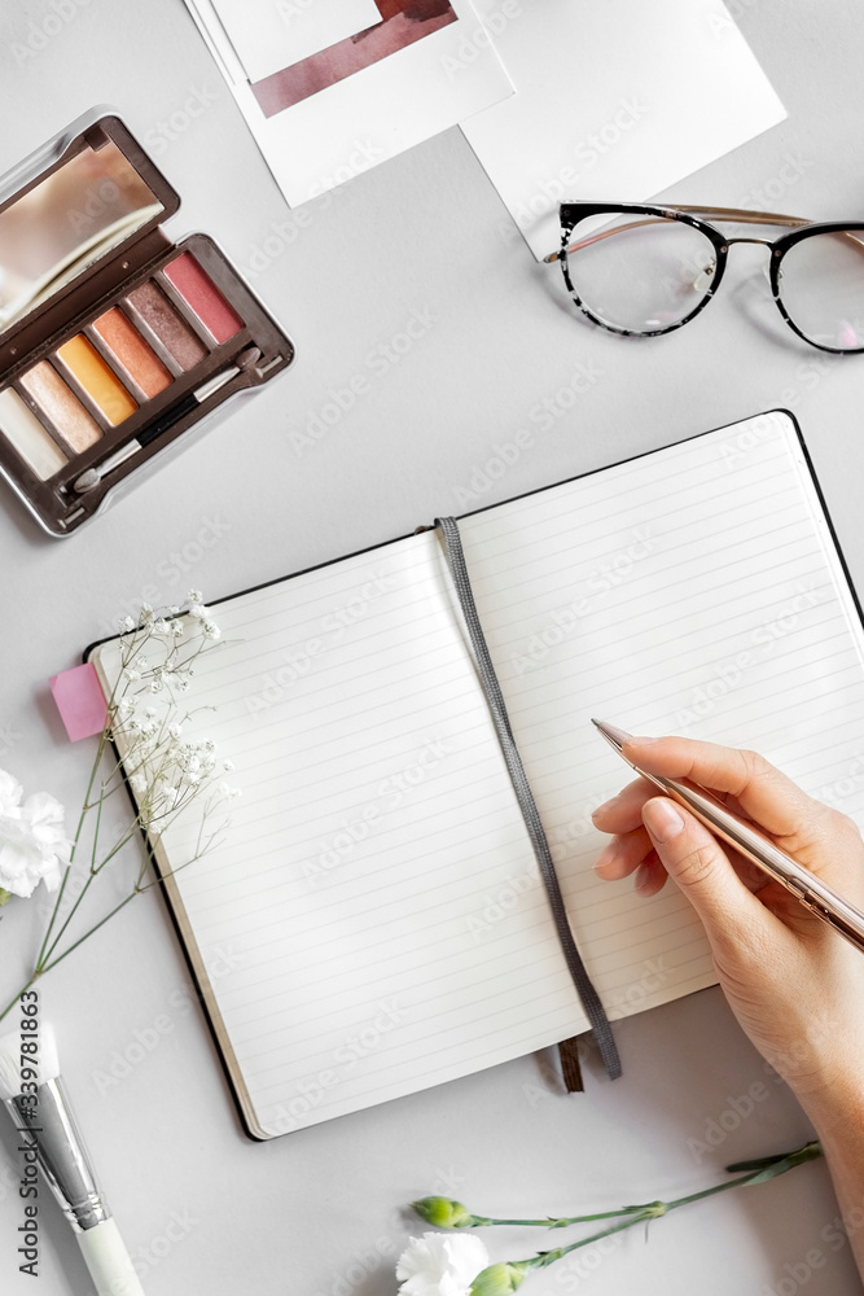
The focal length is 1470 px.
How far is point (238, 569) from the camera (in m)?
0.581
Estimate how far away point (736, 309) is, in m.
0.600
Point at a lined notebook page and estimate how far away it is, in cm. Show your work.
Pixel: (365, 849)
Edges: (340, 564), (386, 1098)
Apparent size = √((386 - 340)² + (1098 - 564)²) = 536 px
Physical size ≈ 20.6 cm
Distance = focal length · physical size / apparent size = 1470 · 20.6 / 536 = 56.5 cm
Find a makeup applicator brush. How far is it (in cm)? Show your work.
Pixel: (167, 419)
Edges: (74, 490), (259, 349)
Apparent size = √((259 - 74)² + (490 - 349)²) = 233 px
Physical size ≈ 9.0 cm
Distance = focal length · physical size / apparent size = 1470 · 9.0 / 233 = 56.8 cm
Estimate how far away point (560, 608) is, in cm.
56.5
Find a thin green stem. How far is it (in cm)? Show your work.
Pixel: (662, 1208)
Edges: (509, 1262), (820, 1151)
Apparent size = √((820 - 509)² + (1262 - 1151)²) = 330 px
Physical size ≈ 12.9 cm
Distance = focal length · physical size / apparent size = 1470 · 12.9 / 330 = 57.5 cm
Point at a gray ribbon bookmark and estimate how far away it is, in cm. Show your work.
Pixel: (525, 797)
Edges: (439, 517), (614, 1077)
Apparent size = √((614 - 439)² + (1077 - 517)²) = 587 px
Physical size ≈ 22.6 cm
Distance = focal length · physical size / apparent size = 1470 · 22.6 / 587 = 56.6 cm
